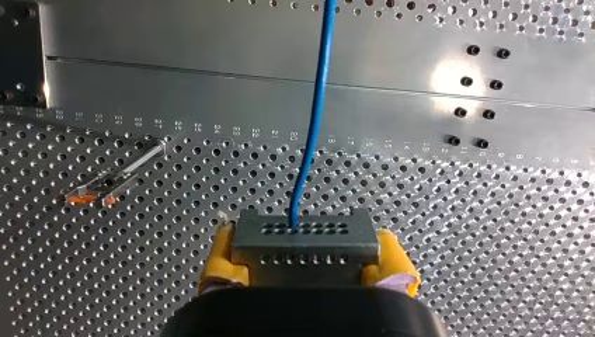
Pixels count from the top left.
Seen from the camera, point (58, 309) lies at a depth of 499 millimetres.
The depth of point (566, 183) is 460 millimetres.
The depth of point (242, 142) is 442 millimetres.
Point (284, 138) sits 441 millimetres from the camera.
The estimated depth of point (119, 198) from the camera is 462 millimetres.
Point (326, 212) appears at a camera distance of 468 millimetres.
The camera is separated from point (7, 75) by 414 millimetres.
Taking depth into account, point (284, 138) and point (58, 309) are 337 millimetres apart.
